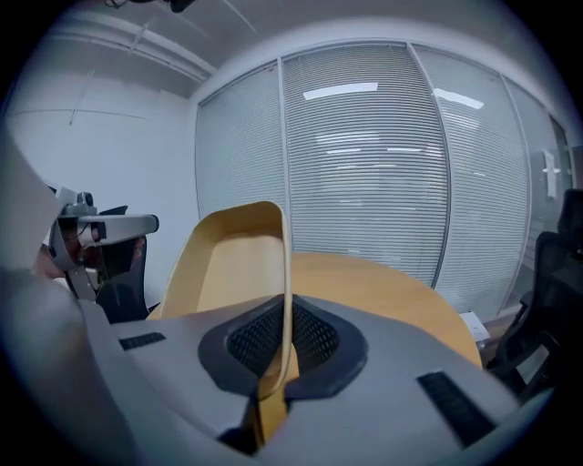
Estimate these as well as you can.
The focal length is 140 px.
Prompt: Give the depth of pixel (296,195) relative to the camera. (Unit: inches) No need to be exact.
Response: Around 37in.

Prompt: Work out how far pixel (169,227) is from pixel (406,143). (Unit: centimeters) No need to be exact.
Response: Roughly 209cm in a straight line.

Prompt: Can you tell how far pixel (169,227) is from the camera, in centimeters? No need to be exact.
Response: That's 115cm.

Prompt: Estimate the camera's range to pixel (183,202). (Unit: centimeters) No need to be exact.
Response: 125cm from the camera.

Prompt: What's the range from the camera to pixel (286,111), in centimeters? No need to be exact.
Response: 83cm or so.

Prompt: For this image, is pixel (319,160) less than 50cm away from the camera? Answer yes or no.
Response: No.

